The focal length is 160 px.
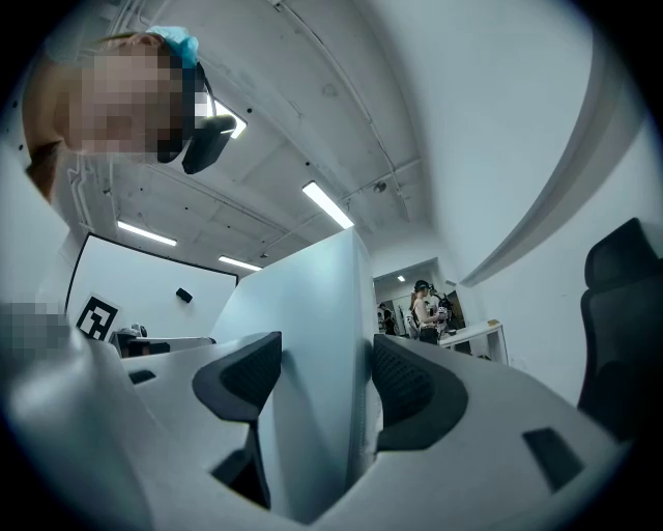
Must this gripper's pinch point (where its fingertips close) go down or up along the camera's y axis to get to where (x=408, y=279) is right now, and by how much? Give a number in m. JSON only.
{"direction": "down", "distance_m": 0.843}

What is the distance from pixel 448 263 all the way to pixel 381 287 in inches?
147.85

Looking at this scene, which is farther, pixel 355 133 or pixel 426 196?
pixel 426 196

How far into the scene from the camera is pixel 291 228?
11.859ft

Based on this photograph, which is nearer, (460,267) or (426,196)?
(460,267)

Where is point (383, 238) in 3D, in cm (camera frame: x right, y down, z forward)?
(143.0, -45.7, 359.5)

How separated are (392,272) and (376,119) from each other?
2.820 metres

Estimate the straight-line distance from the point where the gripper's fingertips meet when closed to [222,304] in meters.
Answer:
1.256

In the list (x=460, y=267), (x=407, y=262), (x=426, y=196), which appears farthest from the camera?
(x=407, y=262)

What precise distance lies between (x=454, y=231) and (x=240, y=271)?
20.660 ft

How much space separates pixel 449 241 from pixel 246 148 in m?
3.422

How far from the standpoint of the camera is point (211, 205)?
8.815ft

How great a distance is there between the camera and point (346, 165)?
2.176 m

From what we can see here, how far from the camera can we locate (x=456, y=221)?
1.565m

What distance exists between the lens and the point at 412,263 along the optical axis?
3.026 meters

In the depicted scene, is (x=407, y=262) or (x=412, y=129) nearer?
(x=412, y=129)

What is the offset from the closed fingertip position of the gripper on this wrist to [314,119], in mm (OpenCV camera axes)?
(-118, -1721, 1414)

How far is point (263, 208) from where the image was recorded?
2.912 meters

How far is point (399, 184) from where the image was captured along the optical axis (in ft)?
7.580

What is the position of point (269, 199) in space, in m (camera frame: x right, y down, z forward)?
(-1.037, -1.081, 2.744)

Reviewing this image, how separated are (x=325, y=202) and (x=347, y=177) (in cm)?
65.2

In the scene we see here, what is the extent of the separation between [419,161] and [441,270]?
6.815 ft

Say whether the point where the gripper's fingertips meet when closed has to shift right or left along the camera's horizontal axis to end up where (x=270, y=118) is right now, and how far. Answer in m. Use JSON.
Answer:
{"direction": "left", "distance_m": 0.581}

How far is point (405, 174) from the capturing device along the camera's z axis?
2130 millimetres

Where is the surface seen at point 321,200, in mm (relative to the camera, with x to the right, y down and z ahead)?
(-43, -785, 2092)

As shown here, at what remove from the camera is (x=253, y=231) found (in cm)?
372.5

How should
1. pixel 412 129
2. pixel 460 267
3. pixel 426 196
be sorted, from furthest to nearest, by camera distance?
pixel 426 196, pixel 460 267, pixel 412 129
